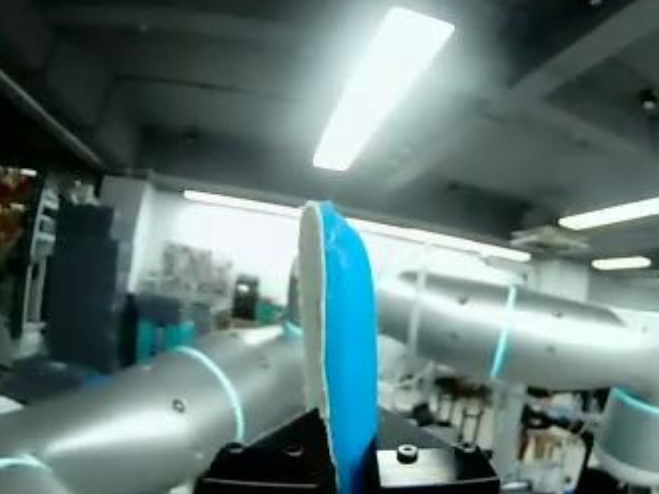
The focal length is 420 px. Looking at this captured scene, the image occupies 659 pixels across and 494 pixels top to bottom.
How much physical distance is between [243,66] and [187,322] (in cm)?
215.9

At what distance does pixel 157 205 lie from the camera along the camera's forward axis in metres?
4.913

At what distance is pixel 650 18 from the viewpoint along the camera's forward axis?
51.94 inches

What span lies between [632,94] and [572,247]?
307.8 centimetres

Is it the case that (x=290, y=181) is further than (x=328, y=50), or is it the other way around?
(x=290, y=181)

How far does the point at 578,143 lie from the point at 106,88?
4586 millimetres

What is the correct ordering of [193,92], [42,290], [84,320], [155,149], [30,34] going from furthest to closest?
1. [155,149]
2. [193,92]
3. [42,290]
4. [30,34]
5. [84,320]

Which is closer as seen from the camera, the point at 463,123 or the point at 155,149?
the point at 463,123

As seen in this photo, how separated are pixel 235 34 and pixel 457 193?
342.6 centimetres

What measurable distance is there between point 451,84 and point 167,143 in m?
3.554

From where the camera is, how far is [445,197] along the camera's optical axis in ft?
16.314

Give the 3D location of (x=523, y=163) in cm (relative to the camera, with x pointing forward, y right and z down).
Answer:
(382.1, 191.8, -85.0)

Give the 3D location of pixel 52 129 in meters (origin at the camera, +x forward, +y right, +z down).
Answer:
(3.534, -2.875, -1.227)

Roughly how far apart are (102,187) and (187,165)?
1.227 meters

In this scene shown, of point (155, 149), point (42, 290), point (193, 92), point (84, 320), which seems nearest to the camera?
point (84, 320)

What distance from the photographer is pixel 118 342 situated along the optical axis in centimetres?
169.4

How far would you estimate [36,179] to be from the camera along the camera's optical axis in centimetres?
324.5

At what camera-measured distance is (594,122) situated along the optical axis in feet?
8.214

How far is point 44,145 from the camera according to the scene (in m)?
3.991

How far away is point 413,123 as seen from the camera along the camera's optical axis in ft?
11.343

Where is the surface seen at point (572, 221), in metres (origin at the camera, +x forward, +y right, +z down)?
(3.819, 2.502, -0.288)

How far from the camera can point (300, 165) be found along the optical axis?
4903 millimetres
